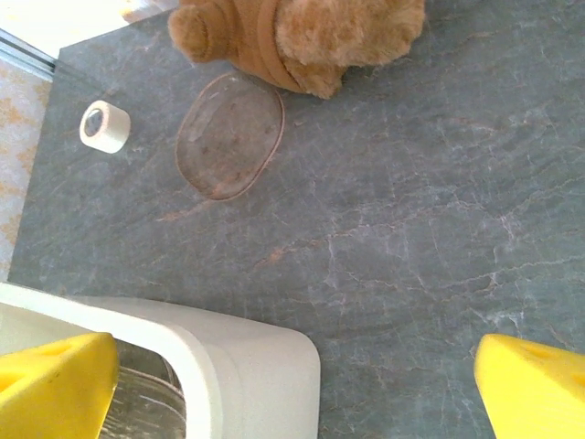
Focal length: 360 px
The estimated width of the white tape roll at (104, 127) is 73 mm.
Of the white tape roll at (104, 127) and the brown plush teddy bear at (299, 45), the lower depth value goes to the brown plush teddy bear.
